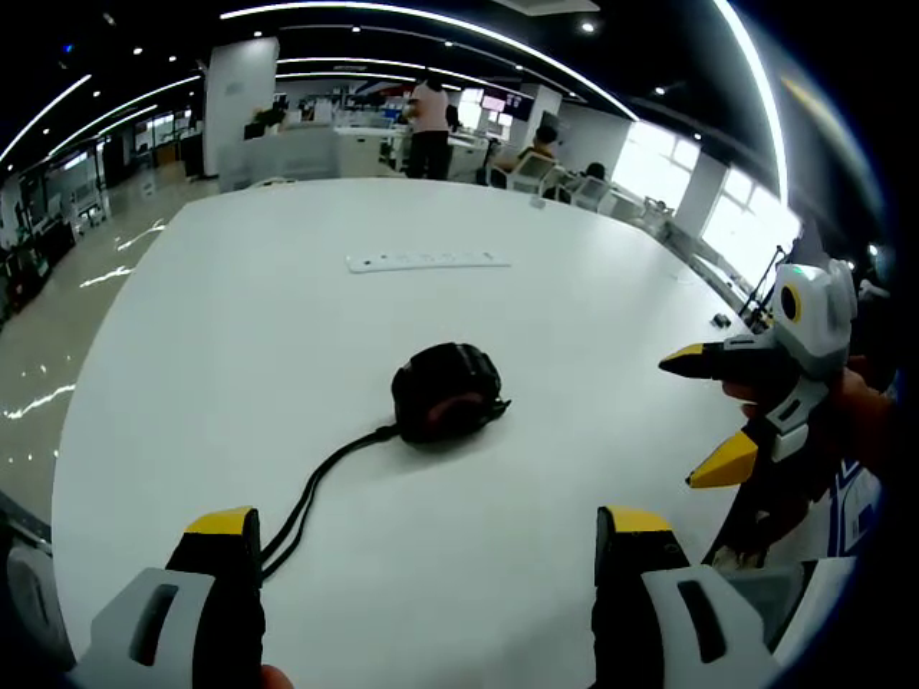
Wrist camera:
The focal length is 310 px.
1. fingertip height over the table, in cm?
12 centimeters
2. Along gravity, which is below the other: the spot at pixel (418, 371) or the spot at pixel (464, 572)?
the spot at pixel (464, 572)
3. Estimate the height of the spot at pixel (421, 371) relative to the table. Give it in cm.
7 centimeters
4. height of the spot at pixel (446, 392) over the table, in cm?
7 centimeters
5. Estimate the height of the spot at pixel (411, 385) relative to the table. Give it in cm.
6 centimeters
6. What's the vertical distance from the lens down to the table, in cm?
24 centimeters
